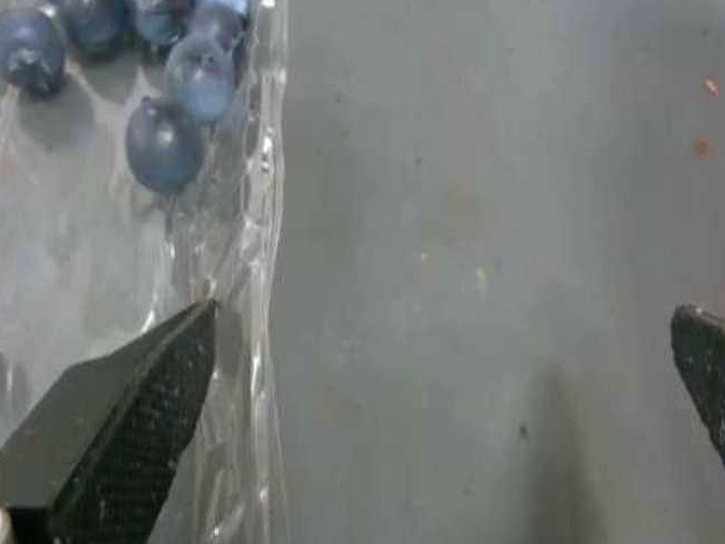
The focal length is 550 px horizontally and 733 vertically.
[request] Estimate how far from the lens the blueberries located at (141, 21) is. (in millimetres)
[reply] 182 millimetres
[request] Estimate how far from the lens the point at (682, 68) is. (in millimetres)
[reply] 241 millimetres
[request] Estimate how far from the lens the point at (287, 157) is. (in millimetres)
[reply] 180 millimetres
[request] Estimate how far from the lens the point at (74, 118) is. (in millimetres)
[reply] 177 millimetres
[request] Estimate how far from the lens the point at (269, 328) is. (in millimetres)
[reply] 148 millimetres
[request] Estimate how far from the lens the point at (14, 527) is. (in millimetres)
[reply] 70 millimetres
